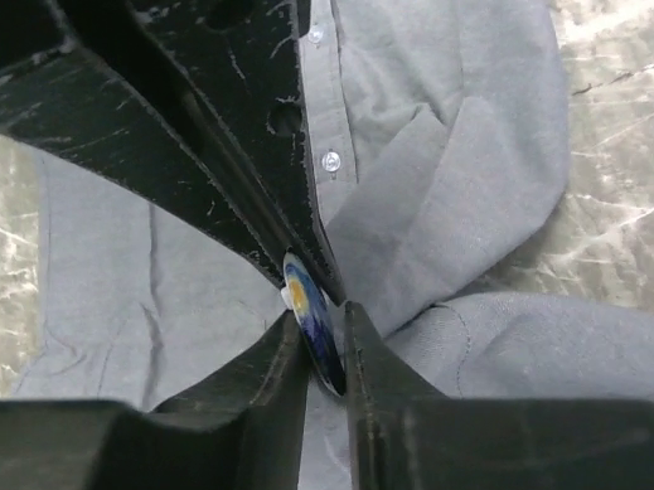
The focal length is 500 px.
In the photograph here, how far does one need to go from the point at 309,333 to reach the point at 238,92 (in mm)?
61

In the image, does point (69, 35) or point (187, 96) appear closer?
point (69, 35)

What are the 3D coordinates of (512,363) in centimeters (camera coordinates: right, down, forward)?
(7.4, 4.7, 19.5)

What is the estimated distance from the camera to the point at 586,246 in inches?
10.29

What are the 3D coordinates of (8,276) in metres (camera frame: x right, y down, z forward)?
(-0.234, 0.023, 0.369)

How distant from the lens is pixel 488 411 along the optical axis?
0.107 feet

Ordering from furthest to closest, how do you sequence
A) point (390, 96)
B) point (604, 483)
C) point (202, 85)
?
point (390, 96)
point (202, 85)
point (604, 483)

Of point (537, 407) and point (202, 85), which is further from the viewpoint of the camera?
point (202, 85)

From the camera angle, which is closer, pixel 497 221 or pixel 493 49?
pixel 497 221

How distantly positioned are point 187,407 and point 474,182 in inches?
6.84

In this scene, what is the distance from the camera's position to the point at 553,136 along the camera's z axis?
0.766 ft

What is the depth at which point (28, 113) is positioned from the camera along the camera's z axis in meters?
0.074

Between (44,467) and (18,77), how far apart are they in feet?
0.180

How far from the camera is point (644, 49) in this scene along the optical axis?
27.2 cm

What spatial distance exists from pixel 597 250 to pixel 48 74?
266 mm

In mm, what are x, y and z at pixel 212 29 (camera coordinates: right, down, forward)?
(-17, -32, 73)

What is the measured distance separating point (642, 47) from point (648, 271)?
0.419ft

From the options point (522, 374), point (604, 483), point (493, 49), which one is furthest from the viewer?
point (493, 49)

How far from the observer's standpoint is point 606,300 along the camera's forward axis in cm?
25.4

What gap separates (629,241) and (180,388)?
0.270 metres

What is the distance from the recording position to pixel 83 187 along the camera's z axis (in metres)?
0.360

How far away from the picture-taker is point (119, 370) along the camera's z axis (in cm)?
31.5

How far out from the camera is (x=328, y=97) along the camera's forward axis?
12.23 inches
